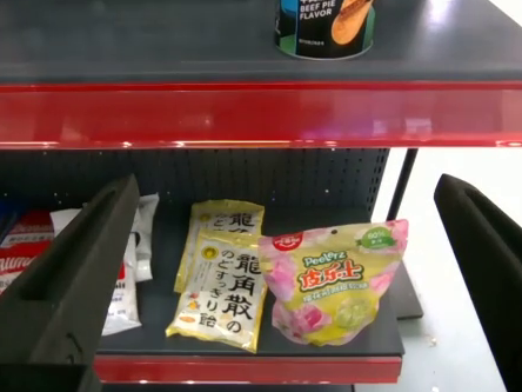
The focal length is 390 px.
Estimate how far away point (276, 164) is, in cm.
69.8
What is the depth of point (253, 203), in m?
0.746
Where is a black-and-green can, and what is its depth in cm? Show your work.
Position in the image: (327, 18)
Edges: (275, 24), (373, 24)
Apparent span = 373 − 275 = 98 px
Physical span ≈ 6.0 cm
Depth = focal length × physical span ÷ apparent span = 390 × 6.0 ÷ 98 = 23.9 cm
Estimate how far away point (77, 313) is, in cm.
8.4
